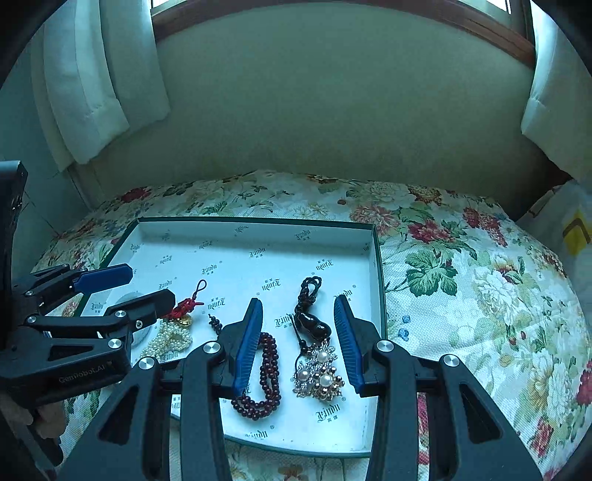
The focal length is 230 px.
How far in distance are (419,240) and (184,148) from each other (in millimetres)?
496

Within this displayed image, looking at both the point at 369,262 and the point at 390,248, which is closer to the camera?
the point at 369,262

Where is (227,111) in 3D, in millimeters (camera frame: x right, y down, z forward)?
(-142, -273, 379)

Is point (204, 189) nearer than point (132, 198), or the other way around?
point (204, 189)

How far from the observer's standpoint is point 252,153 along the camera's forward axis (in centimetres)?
44.3

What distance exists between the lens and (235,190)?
364mm

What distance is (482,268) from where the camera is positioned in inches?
8.52

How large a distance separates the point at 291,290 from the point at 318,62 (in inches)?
15.01

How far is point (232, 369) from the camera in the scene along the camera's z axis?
7.0 cm

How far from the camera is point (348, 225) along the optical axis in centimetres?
23.3

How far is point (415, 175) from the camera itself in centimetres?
42.9

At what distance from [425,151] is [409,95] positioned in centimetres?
12.4

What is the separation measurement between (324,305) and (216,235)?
15.7 centimetres

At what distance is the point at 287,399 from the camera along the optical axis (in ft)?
0.486

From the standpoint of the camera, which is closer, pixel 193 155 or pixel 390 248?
pixel 390 248

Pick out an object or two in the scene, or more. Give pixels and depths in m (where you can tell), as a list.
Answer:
- pale padded backrest (332,111): 0.368 m
- black cord pendant (312,322)
- pearl brooch (320,375): 0.147 m
- floral cushion (462,281): 0.208 m
- red knot (182,308): 0.188 m
- shallow white box (259,229): 0.255 m

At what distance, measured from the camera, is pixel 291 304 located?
209 millimetres

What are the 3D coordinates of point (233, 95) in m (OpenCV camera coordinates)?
(-0.127, -0.296, 0.357)
